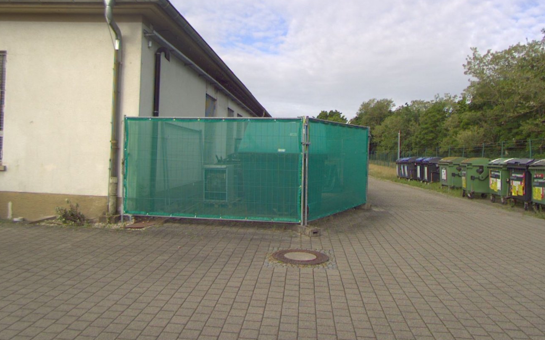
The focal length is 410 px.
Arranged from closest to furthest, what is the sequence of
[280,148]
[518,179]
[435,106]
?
1. [280,148]
2. [518,179]
3. [435,106]

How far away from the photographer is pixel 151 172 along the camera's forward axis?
7.81m

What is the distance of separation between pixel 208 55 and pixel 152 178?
4.87 meters

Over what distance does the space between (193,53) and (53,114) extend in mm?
4370

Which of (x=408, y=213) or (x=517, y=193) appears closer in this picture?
(x=408, y=213)

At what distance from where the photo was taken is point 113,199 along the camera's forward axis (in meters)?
7.99

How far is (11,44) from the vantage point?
8.02 metres

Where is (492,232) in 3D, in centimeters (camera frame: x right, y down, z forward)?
(405, 110, 783)

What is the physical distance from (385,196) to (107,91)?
29.9 feet

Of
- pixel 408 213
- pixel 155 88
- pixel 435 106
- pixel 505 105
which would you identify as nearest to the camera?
pixel 155 88

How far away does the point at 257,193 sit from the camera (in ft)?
28.8

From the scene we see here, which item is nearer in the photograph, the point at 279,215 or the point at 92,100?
the point at 92,100

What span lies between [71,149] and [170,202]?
2311mm

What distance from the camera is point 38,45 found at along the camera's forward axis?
7.97 metres

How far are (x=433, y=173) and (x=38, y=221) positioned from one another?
17.8 metres

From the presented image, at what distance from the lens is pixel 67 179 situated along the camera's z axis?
808 centimetres

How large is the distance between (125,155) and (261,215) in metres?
2.84

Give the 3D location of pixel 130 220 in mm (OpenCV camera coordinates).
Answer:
(-2695, 916, 7807)

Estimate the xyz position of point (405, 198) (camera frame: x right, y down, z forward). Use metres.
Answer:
(4.05, 0.83, 12.86)

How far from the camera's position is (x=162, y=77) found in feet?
30.6

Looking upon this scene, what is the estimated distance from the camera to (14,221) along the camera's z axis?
729 cm

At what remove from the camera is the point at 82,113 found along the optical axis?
799 centimetres

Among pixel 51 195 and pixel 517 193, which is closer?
pixel 51 195
